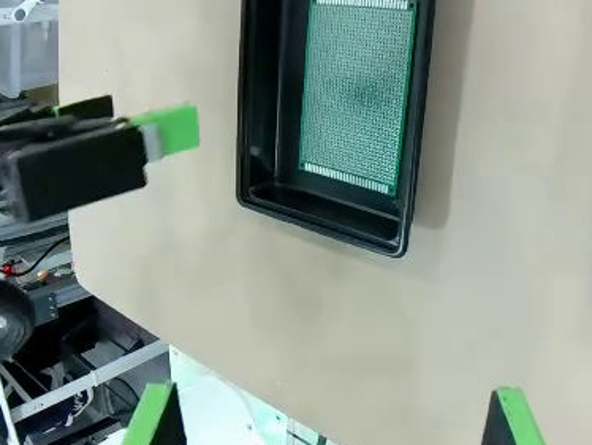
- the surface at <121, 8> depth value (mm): 499
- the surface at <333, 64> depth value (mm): 355
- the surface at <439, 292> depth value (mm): 344
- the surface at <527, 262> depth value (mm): 299
